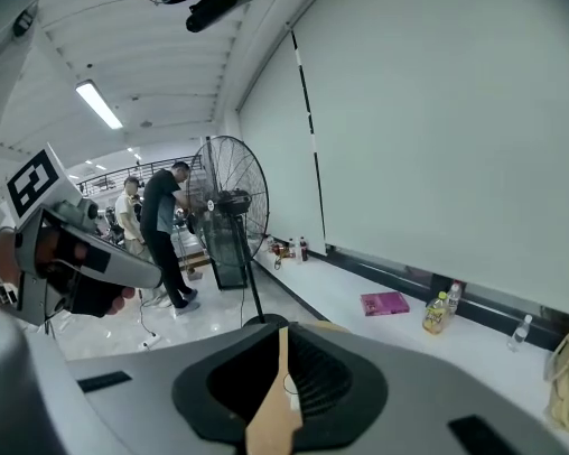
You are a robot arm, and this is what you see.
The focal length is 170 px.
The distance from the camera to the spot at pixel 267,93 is 1.62 metres.
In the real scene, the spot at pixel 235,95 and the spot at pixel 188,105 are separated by 1.00 metres, point to point.
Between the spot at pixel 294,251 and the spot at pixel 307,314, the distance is 0.60 metres.
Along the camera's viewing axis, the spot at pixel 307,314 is 1.40 metres out.
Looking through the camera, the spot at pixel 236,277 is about 2.07 metres away.
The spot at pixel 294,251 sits 1.65 metres from the camera.
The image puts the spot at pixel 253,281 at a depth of 1.14 metres.
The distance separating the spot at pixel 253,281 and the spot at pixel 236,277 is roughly 1.04 metres.
